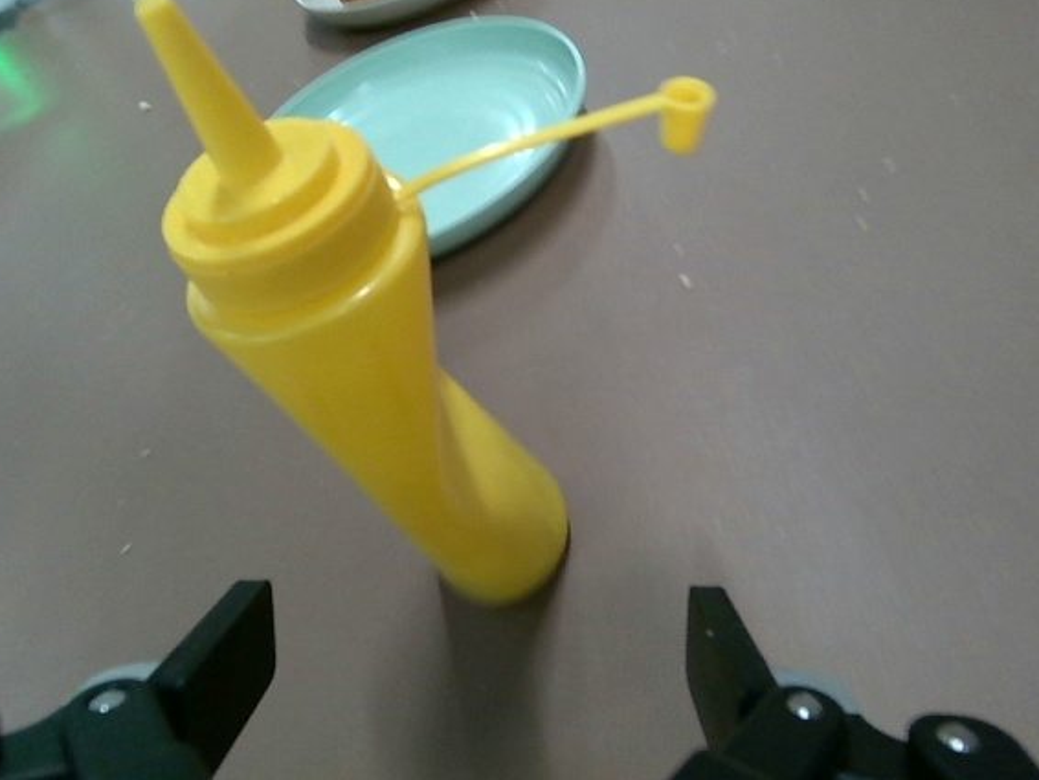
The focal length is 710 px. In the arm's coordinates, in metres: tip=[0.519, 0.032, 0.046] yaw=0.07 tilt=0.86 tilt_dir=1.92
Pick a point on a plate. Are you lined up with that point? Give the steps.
Plate: at (445, 90)
Where the gripper would land if it went straight down: (551, 663)
Error right in the image ≈ -0.053 m
Error up in the image ≈ 0.319 m
Image right, in the arm's axes = (cos(yaw), sin(yaw)) = (cos(0.07), sin(0.07)) = (0.998, 0.070)
Image up, in the arm's axes = (-sin(yaw), cos(yaw)) = (-0.070, 0.998)
Move = error right × image right + error up × image up = -0.053 × (0.998, 0.070) + 0.319 × (-0.070, 0.998) = (-0.075, 0.315) m
New position = tip + move = (0.519, 0.032) + (-0.075, 0.315) = (0.444, 0.347) m
Length of the move = √((-0.075)² + 0.315²) = 0.324 m
Lined up (within 0.02 m)? 0.324 ≥ 0.02, so no
